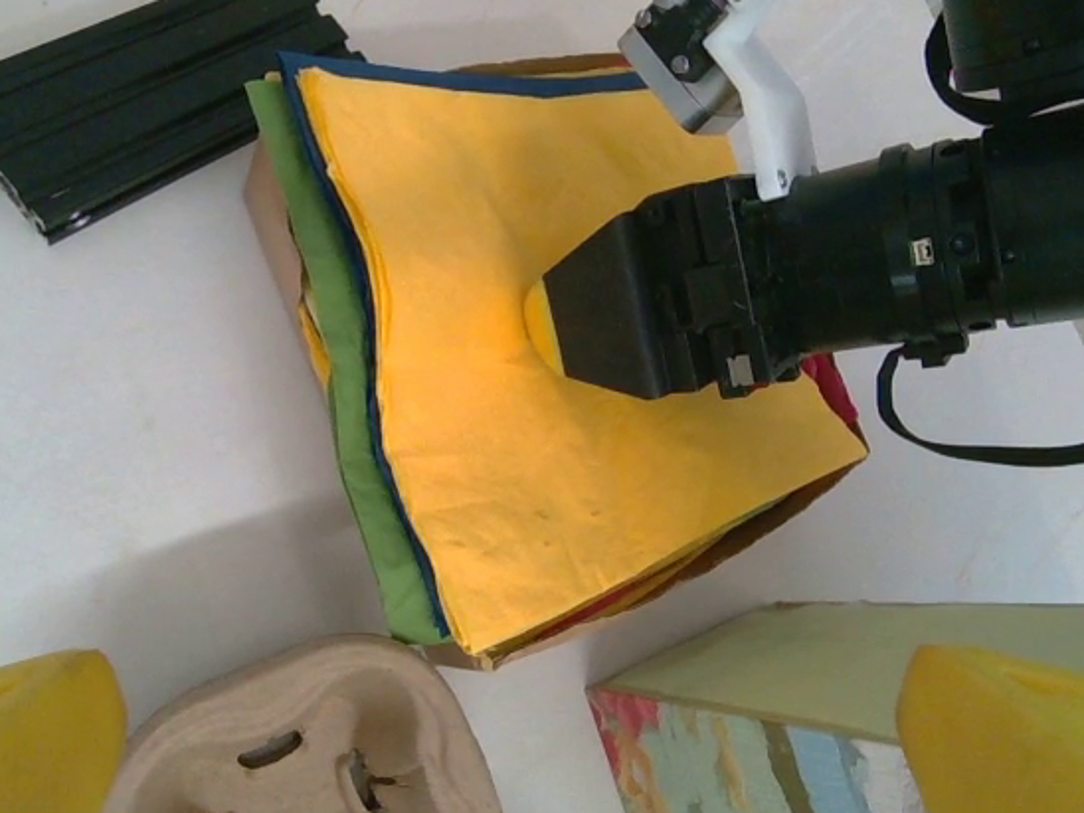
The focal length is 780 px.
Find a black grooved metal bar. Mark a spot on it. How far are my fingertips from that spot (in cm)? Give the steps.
Where the fingertips would meet: at (508, 688), depth: about 9.4 cm
Black grooved metal bar: at (88, 121), depth: about 28.3 cm
Ahead = object depth - fingertip depth = 28.3 - 9.4 = 18.9 cm
Right of the fingertips: about -15.1 cm
Down from the fingertips: about -13.6 cm
Total distance = sqrt(ahead^2 + right^2 + down^2) = sqrt(18.9^2 + (-15.1)^2 + (-13.6)^2) = 27.8 cm
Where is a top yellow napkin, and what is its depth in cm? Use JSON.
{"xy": [548, 489], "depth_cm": 27.3}
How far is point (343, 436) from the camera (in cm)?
24.6
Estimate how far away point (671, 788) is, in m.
0.277
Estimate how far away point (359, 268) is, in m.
0.247
